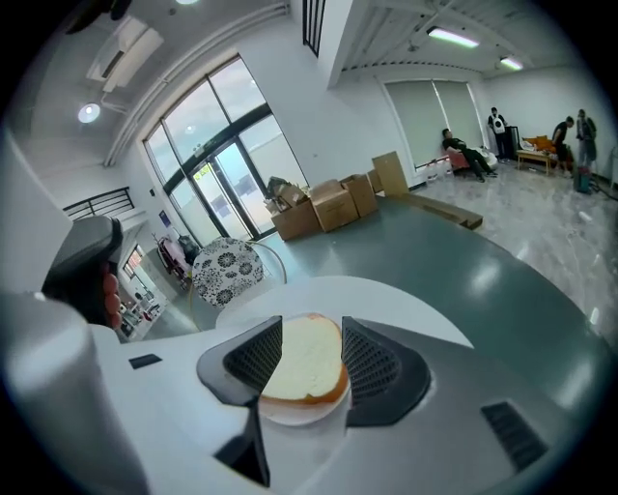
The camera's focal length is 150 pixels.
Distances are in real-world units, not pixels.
distance from the spot at (189, 275) to the spot at (313, 177)? Reply in plain English.
Answer:
As the crow flies, the spot at (189, 275) to the spot at (313, 177) is 3.95 meters.
Estimate depth: the spot at (313, 177). Reply in plain English.
Answer:
Measured from the camera, the spot at (313, 177) is 2.79 meters away.
So how far away from us is the spot at (413, 149) in this picture? Reply in plain English.
Answer:
Looking through the camera, the spot at (413, 149) is about 2.52 meters away.
Order the spot at (351, 155) and the spot at (311, 240) by distance to the camera: which is closest? Reply in plain English.
Answer:
Of the spot at (351, 155) and the spot at (311, 240), the camera is closer to the spot at (311, 240).
farther from camera: the spot at (189, 275) or the spot at (212, 281)? Reply in plain English.
Answer:
For the spot at (189, 275) versus the spot at (212, 281), the deeper object is the spot at (189, 275).
